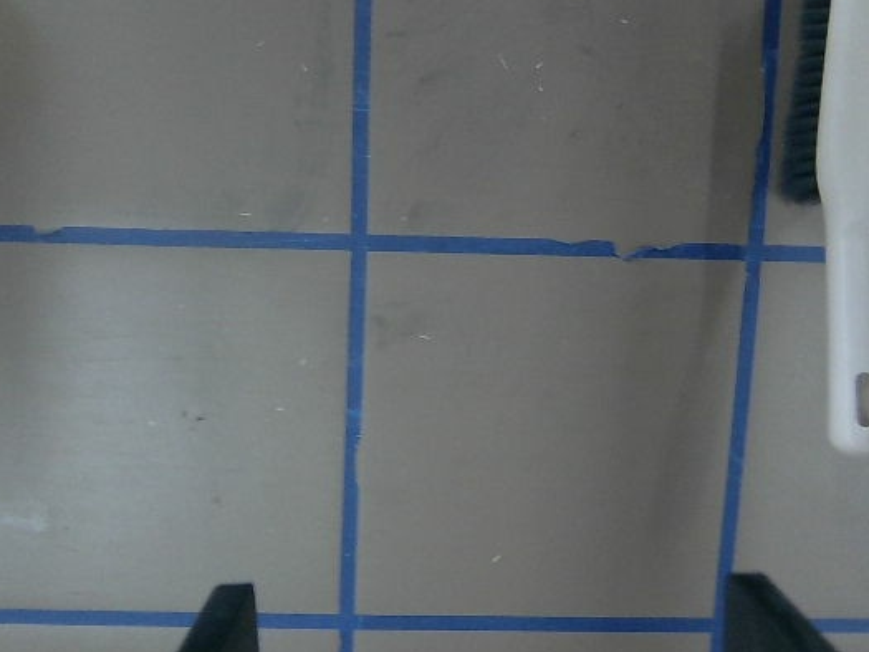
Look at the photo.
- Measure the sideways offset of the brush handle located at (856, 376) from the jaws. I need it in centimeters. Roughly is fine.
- Right 21 centimetres
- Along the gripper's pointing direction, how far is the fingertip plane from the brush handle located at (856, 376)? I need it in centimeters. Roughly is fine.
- 24 centimetres
